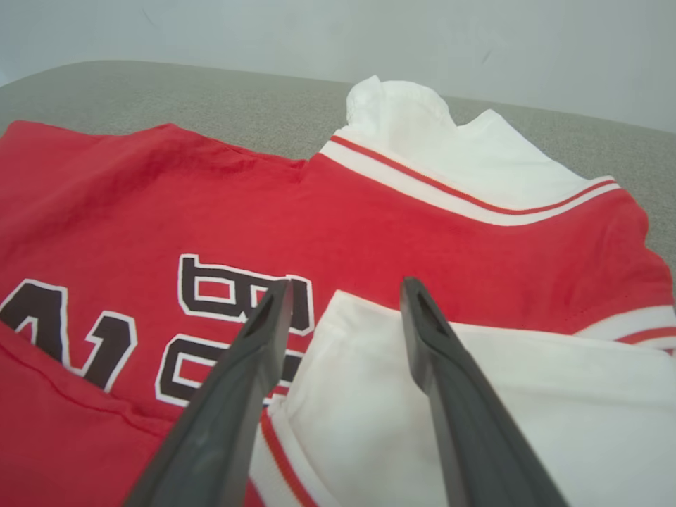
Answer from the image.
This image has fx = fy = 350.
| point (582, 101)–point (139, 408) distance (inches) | 19.7 |
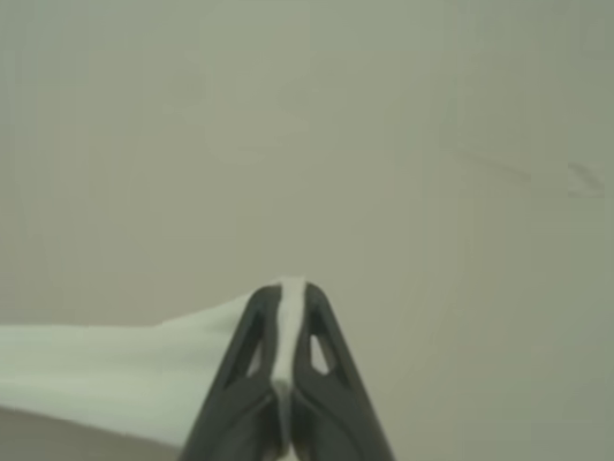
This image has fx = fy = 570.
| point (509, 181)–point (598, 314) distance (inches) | 2.2 |
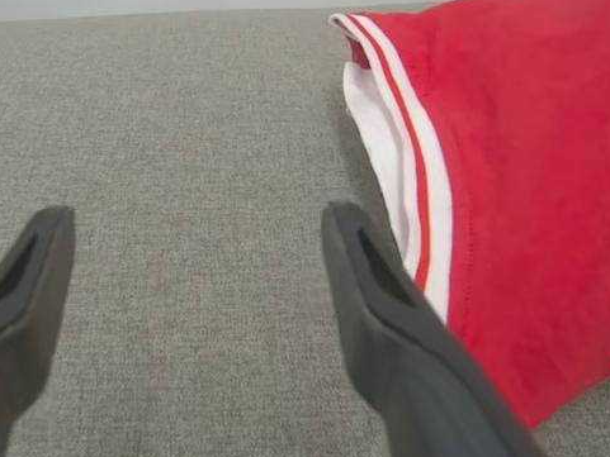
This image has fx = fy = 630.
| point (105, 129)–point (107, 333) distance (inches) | 4.5 |
